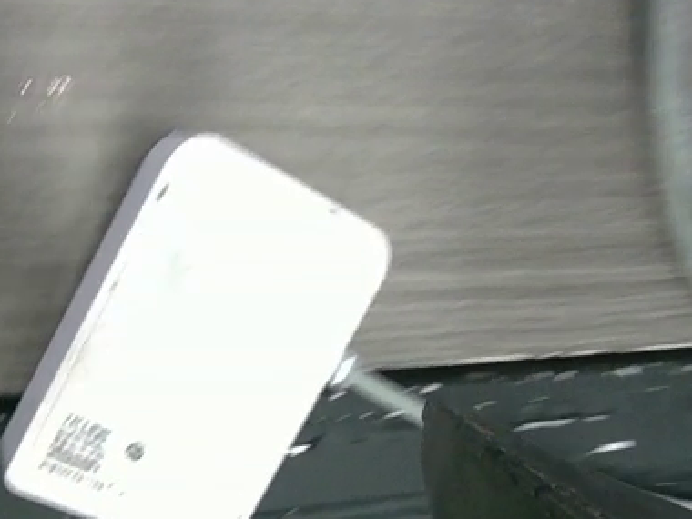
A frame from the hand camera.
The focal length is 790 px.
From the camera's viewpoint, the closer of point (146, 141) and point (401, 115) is point (146, 141).
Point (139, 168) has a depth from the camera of 21 cm.
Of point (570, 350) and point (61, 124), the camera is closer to point (61, 124).
